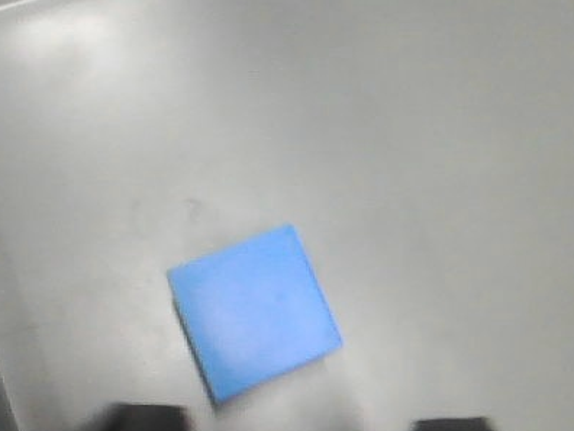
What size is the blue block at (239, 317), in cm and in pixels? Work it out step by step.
Physical size ≈ 3.6 cm
Edge pixels: (188, 338), (318, 285)
Apparent size = sqrt((318 - 188)^2 + (338 - 285)^2) = 140 px
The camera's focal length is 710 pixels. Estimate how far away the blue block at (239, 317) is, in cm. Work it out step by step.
Depth = focal length * physical size / apparent size = 710 * 3.6 / 140 = 18.3 cm
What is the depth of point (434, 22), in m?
0.247
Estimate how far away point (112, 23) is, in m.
0.232
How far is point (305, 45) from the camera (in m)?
0.239
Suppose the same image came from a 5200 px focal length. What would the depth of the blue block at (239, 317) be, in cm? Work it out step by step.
Depth = focal length * physical size / apparent size = 5200 * 3.6 / 140 = 133.7 cm
